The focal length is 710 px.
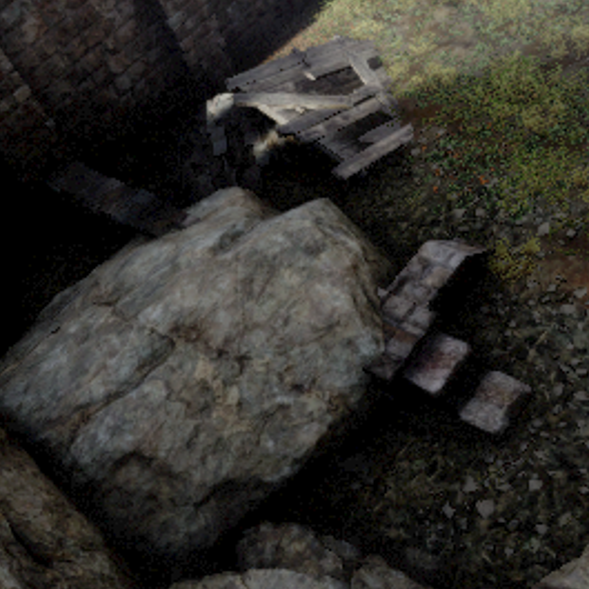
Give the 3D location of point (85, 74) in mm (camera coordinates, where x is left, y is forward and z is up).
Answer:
(4815, 15910, 5126)

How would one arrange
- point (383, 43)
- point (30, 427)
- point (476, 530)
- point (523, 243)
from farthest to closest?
point (383, 43) → point (523, 243) → point (30, 427) → point (476, 530)

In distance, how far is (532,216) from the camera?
1196cm

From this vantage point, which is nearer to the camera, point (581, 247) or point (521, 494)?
point (521, 494)

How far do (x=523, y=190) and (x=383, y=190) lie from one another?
2.66 m

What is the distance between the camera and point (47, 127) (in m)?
15.4

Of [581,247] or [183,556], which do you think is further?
[581,247]

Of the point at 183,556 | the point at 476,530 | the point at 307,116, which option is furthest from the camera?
the point at 307,116

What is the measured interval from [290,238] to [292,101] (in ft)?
16.3

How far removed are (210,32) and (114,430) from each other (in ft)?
36.5

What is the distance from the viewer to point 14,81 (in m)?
14.4

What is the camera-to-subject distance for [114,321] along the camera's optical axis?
38.0ft

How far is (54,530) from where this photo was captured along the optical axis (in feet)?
29.3

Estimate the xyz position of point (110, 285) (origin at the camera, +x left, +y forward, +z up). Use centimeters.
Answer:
(325, 1258, 22)

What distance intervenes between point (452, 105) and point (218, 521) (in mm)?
9478

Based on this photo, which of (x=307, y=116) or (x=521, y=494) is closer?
(x=521, y=494)

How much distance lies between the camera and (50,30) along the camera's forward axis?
48.7 feet

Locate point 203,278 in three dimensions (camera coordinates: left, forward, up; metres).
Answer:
(1.42, 11.13, 0.30)

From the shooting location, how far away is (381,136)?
47.4ft

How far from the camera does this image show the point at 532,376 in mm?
10155

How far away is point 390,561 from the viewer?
9.26 m

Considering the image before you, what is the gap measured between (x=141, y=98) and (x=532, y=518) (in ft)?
43.0

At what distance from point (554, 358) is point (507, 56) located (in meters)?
7.85
